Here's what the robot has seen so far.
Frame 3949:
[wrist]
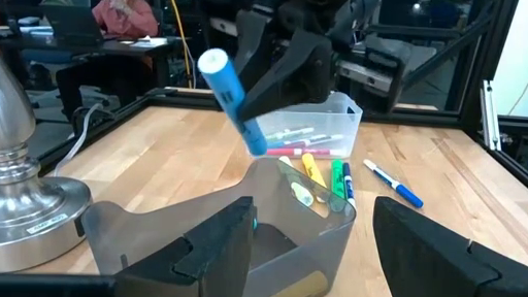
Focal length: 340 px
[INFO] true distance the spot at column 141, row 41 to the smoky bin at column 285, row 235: 198 centimeters
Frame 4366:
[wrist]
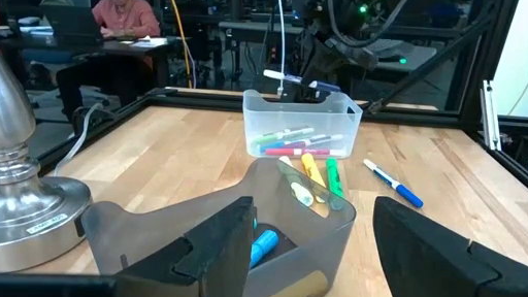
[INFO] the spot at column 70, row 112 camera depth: 238 centimeters
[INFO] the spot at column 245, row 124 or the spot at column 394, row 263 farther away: the spot at column 245, row 124
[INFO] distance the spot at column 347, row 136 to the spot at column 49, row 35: 213 centimeters
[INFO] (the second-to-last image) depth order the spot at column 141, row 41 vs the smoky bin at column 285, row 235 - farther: the spot at column 141, row 41
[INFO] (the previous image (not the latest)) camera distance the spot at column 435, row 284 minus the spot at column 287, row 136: -47 centimeters
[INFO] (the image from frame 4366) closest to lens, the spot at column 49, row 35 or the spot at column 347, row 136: the spot at column 347, row 136
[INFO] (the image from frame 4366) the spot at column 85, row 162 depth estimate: 50 centimeters
